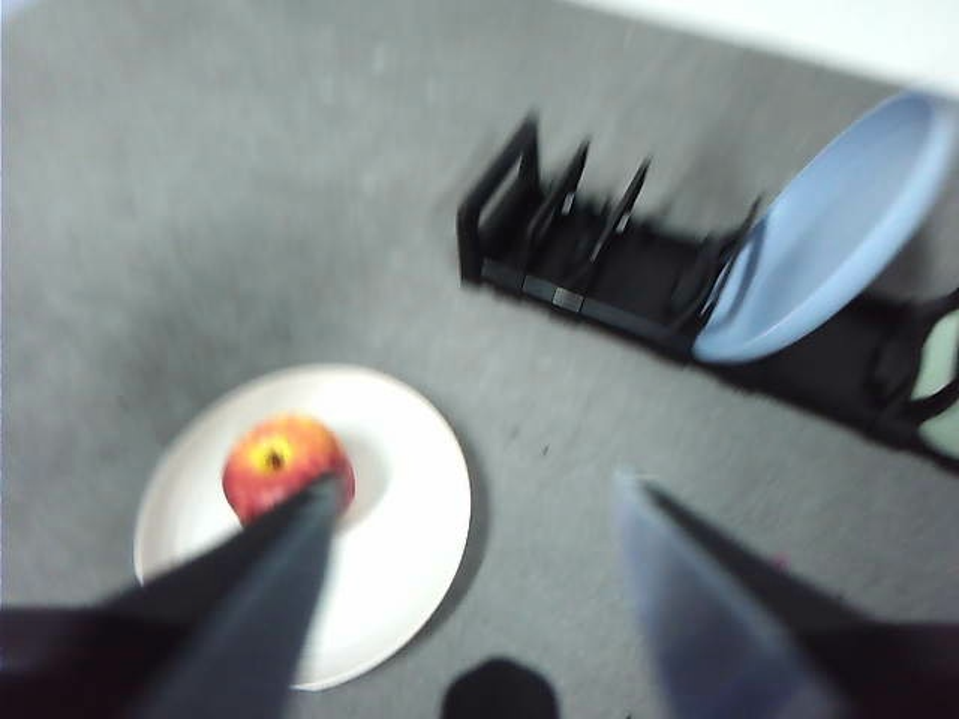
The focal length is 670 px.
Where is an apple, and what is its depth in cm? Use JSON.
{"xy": [286, 466], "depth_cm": 37.8}
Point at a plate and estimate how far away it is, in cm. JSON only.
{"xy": [412, 525], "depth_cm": 42.8}
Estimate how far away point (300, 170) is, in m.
0.620
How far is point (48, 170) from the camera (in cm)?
62.2
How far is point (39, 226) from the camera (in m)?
0.580
